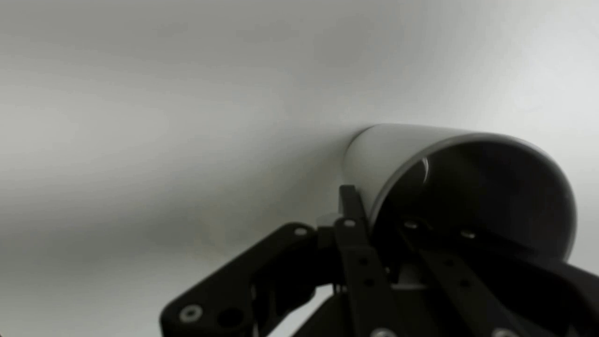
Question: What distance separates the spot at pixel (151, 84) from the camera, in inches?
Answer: 9.3

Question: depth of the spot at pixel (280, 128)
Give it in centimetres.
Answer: 24.3

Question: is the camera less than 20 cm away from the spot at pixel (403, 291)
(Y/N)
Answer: Y

